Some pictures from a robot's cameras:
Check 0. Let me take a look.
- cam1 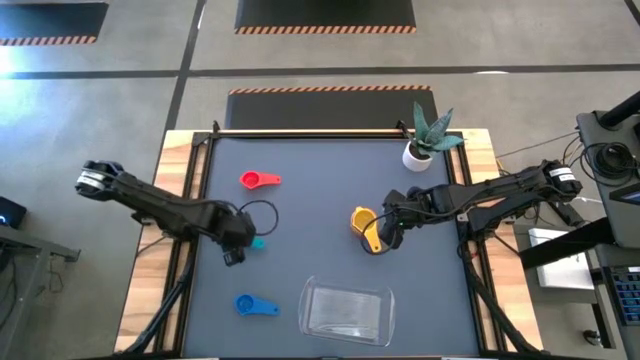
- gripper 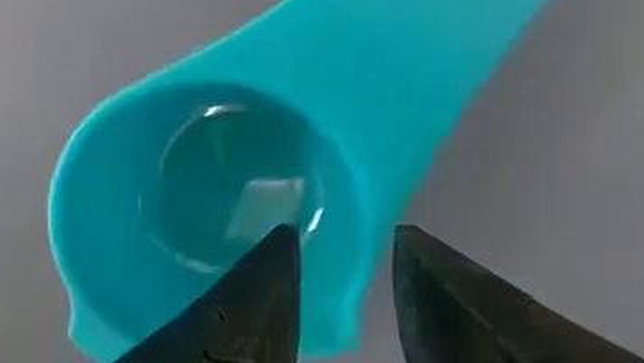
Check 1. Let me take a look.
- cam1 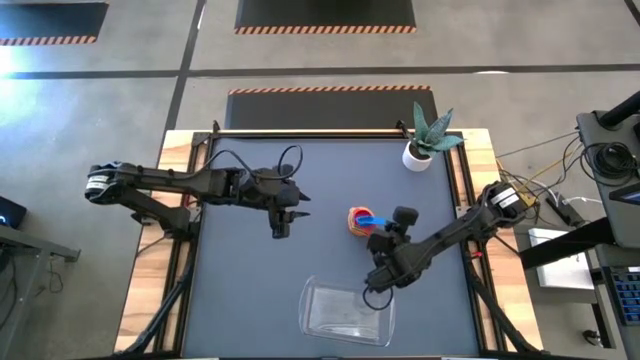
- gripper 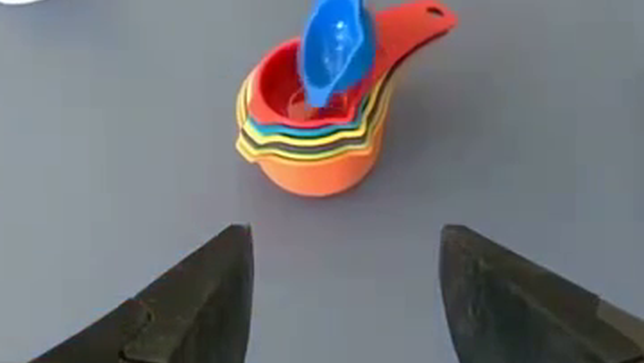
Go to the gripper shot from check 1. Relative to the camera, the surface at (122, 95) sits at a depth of 40.6 cm.
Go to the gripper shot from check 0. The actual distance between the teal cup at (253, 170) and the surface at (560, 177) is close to 8.3 cm.
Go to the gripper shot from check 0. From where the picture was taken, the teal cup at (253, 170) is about 12.7 cm away.
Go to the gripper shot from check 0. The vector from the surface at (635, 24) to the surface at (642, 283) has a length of 7.2 cm.
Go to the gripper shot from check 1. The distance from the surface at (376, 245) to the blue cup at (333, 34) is 12.2 cm.
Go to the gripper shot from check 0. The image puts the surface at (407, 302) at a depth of 9.7 cm.
